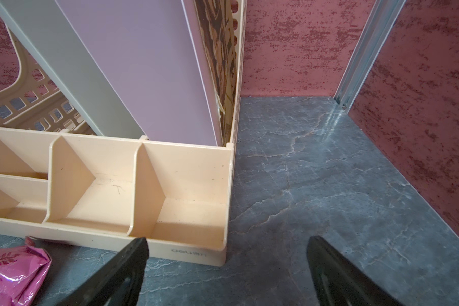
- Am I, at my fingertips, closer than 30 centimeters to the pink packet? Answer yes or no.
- Yes
